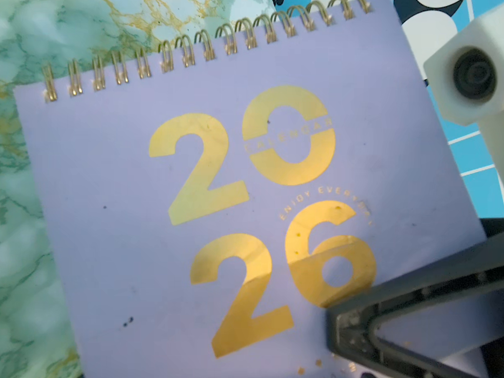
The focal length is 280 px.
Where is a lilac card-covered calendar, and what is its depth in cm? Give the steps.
Pixel: (248, 181)
Edge pixels: (65, 291), (461, 181)
Span in the image = sqrt((461 - 65)^2 + (291 - 181)^2) = 411 px
Physical span ≈ 14.9 cm
Depth = focal length * physical span / span in the image = 280 * 14.9 / 411 = 10.2 cm
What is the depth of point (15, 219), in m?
0.115
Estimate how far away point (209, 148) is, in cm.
10.0
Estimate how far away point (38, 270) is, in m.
0.118
